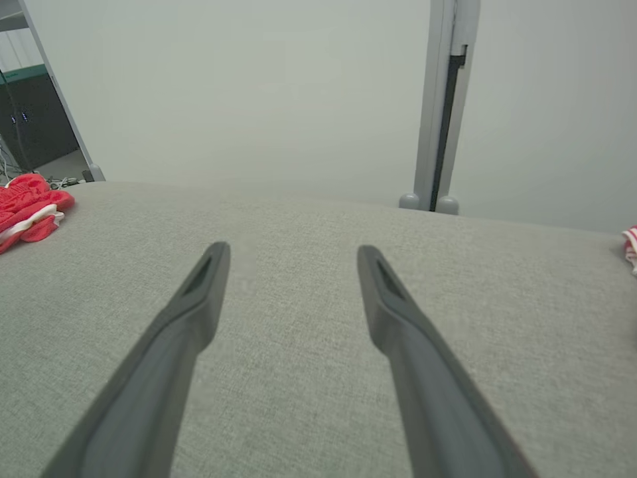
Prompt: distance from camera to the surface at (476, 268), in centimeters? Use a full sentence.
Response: From where the picture was taken, the surface at (476, 268) is about 28.0 centimeters away.

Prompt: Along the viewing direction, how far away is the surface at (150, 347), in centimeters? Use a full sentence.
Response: The surface at (150, 347) is at a depth of 6.6 centimeters.

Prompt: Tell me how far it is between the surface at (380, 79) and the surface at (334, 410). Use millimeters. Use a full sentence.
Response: The distance separating the surface at (380, 79) and the surface at (334, 410) is roughly 540 millimeters.

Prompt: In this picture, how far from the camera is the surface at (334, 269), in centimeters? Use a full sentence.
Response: The depth of the surface at (334, 269) is 28.4 centimeters.

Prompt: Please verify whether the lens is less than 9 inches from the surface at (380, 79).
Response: No

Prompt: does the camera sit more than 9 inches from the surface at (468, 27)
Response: Yes

